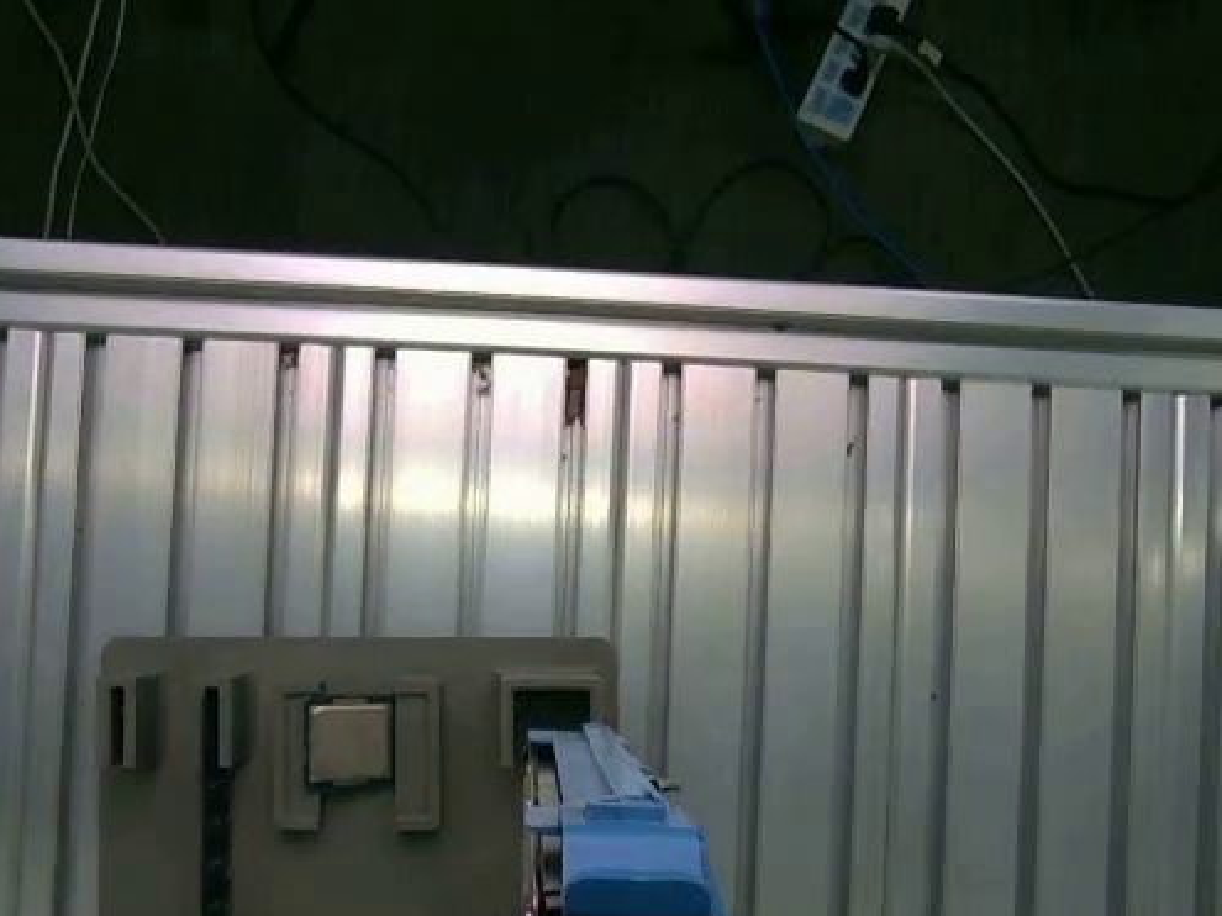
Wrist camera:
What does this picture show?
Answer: A top-down view of a grooved metal work surface with a greyish-brown plate holding a square silver piece, a light blue part beside it, and cables and a power strip on the dark floor beyond.
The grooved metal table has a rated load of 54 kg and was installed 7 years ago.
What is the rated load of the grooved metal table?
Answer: Its rated load is 54 kg.
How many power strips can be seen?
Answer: There is one power strip.
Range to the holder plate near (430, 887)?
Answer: 39.4 centimeters
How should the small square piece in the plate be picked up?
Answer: Gently, by its edges.
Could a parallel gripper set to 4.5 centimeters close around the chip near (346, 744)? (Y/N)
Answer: Y
